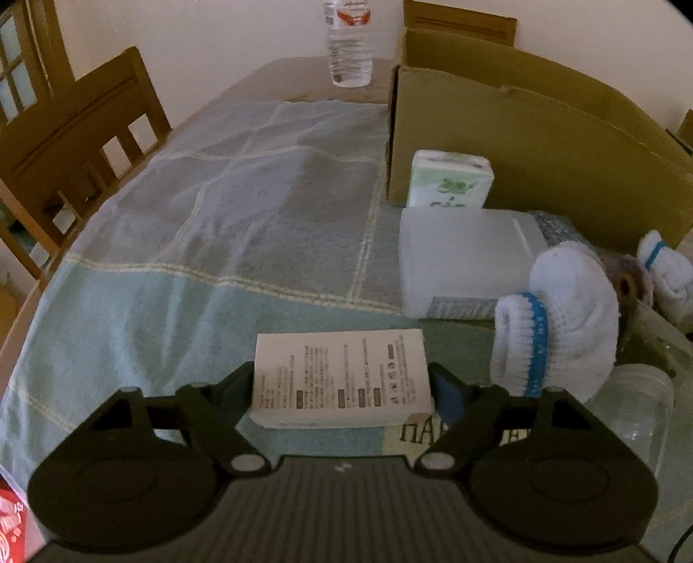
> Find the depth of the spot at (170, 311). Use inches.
Maybe 6.9 inches.
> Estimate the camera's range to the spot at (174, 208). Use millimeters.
It's about 233 millimeters away.
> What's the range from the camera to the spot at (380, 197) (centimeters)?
I'd estimate 23.2 centimeters.
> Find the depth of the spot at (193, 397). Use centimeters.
The camera is 8.8 centimeters from the spot at (193, 397).
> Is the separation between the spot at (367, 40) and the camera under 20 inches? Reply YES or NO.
YES
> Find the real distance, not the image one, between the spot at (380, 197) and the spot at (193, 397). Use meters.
Roughly 0.192 meters.
